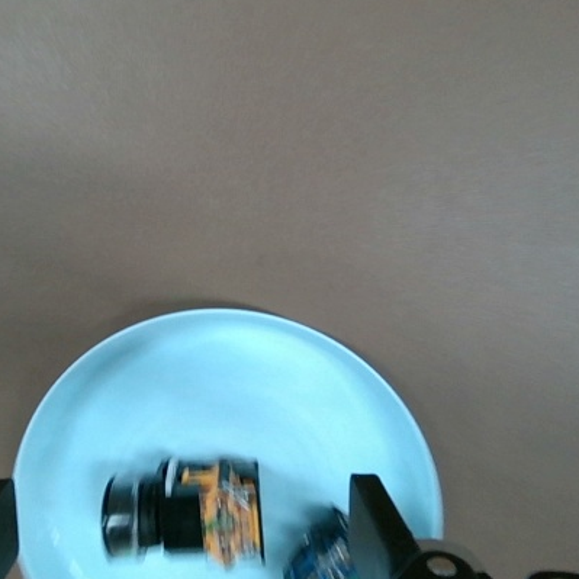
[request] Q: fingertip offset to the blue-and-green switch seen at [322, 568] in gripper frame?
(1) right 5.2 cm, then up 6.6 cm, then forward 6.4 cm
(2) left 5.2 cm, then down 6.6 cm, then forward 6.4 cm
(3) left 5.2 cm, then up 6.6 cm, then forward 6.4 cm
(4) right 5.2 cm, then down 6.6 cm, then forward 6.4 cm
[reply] 4
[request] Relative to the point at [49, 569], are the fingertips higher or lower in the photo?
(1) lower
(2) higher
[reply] 2
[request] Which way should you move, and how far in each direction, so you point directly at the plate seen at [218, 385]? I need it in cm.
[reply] Right 0.8 cm, then up 0.5 cm.
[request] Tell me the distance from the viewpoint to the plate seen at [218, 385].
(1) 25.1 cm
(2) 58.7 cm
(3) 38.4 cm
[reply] 1
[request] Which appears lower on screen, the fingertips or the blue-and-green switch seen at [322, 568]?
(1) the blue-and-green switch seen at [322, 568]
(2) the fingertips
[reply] 1
